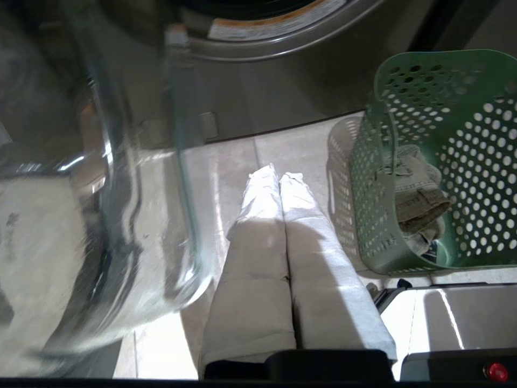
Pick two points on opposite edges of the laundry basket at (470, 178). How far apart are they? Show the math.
Physical size ≈ 40.8 cm
Opposite edges: (465, 50), (474, 268)
Size in the image = √((474 - 465)² + (268 - 50)²) = 218 px
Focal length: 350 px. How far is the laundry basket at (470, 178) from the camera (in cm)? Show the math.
Distance from the camera = focal length · physical size / size in the image = 350 · 40.8 / 218 = 65.5 cm
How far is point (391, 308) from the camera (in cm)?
51.9
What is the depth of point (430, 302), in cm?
51.8
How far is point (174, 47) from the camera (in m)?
0.57
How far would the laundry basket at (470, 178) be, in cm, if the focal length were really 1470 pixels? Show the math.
Distance from the camera = focal length · physical size / size in the image = 1470 · 40.8 / 218 = 275.1 cm
